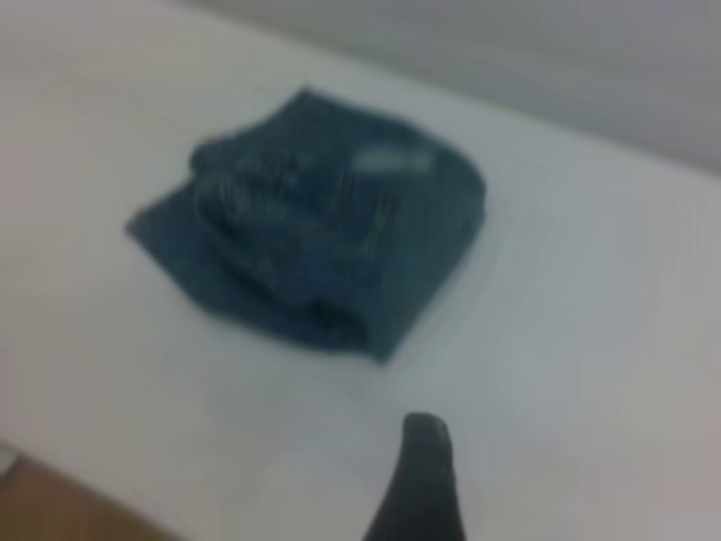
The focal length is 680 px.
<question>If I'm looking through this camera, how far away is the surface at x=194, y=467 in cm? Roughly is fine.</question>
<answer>48</answer>
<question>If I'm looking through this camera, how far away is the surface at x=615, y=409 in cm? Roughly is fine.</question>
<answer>53</answer>
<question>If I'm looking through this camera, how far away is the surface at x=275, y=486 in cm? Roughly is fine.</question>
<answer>48</answer>
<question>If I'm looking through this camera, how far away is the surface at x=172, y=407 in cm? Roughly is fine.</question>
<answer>51</answer>
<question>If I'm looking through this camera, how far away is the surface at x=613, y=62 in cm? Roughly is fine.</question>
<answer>78</answer>
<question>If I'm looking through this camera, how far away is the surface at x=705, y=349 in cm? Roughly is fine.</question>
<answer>58</answer>
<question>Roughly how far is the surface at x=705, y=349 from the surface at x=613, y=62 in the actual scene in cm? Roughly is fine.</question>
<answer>37</answer>
